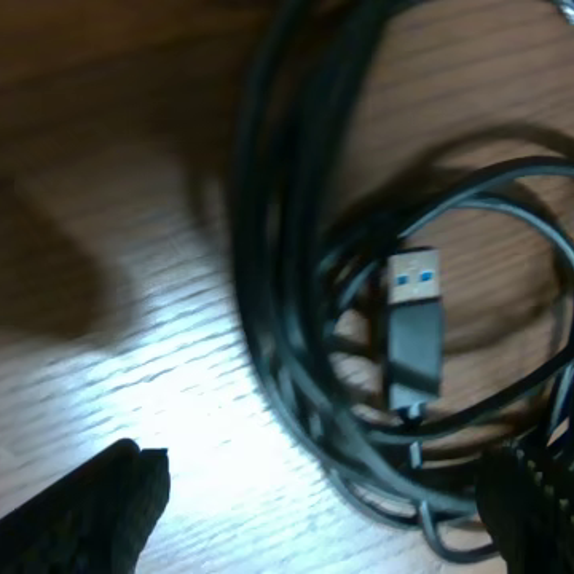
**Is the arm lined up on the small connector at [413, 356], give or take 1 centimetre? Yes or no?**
No.

